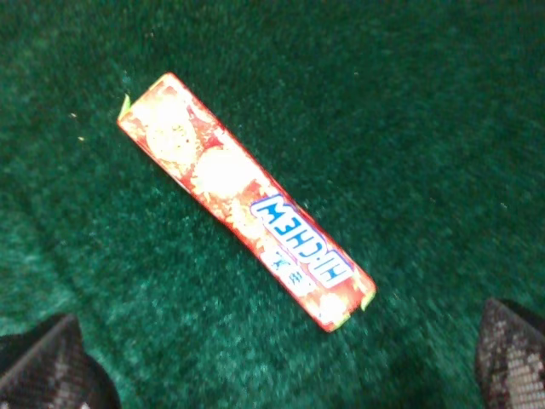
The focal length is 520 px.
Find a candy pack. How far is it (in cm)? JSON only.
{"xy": [248, 200], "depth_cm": 21.0}
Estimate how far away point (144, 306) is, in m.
0.23
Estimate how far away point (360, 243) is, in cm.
23.9
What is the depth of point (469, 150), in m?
0.24
